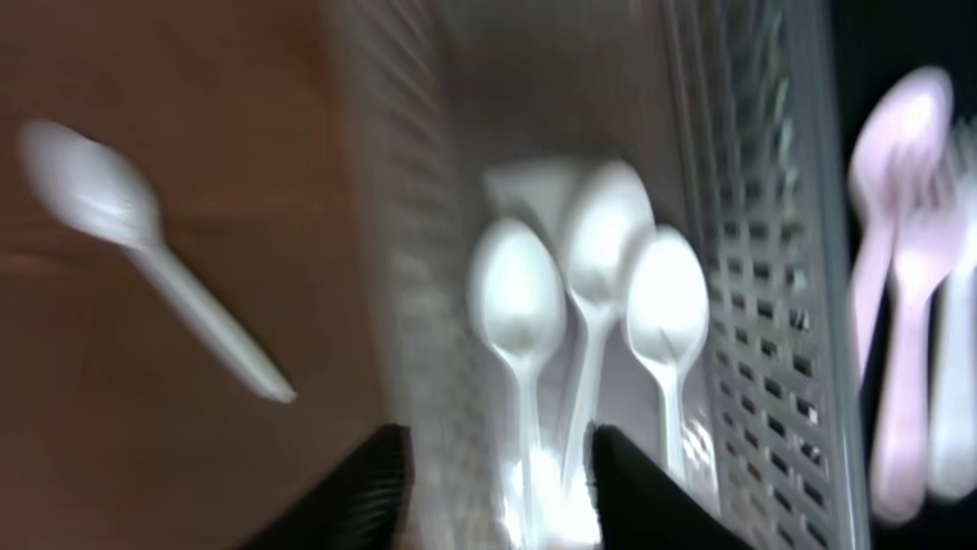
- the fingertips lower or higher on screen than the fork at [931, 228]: Lower
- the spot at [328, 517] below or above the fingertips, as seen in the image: Below
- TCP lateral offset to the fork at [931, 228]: Right: 19cm
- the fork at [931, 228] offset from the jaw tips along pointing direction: 13cm
